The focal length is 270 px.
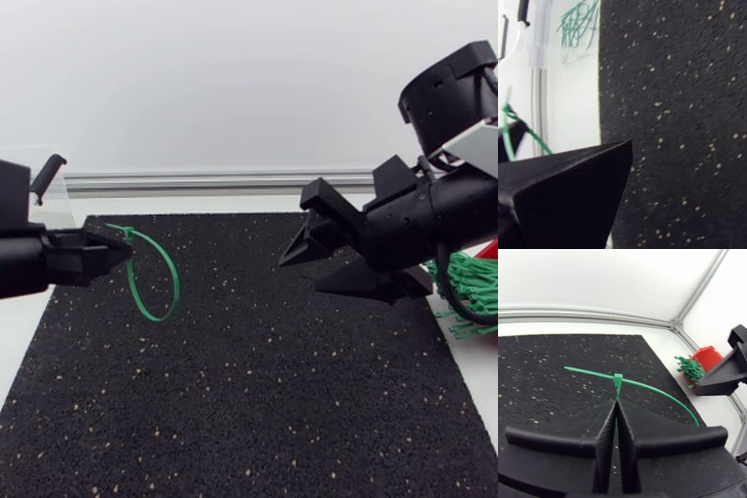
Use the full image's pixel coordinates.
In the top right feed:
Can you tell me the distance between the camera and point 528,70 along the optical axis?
0.806m

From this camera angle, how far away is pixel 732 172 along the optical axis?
28.0cm

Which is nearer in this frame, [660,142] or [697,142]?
[697,142]

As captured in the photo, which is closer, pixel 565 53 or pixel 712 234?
pixel 712 234

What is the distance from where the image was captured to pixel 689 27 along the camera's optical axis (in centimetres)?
31.6

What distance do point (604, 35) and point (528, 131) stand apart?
300 mm

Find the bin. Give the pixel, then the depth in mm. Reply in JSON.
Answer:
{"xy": [551, 11], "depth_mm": 536}

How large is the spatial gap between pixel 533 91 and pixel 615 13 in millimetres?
437

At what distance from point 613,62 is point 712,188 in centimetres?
26.8

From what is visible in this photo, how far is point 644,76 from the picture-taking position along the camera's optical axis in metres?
0.394

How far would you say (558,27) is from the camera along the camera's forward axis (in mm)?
556

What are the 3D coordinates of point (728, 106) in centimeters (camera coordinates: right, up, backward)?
(11.4, 1.9, -27.9)

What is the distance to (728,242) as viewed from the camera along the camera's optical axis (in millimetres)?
289

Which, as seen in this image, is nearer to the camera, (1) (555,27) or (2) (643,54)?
(2) (643,54)

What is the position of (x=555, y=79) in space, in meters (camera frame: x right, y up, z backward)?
(-0.185, 0.115, -0.729)

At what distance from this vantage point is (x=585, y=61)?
1.891 ft

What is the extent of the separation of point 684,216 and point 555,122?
19.13 inches

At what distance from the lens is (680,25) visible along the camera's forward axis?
32.9cm
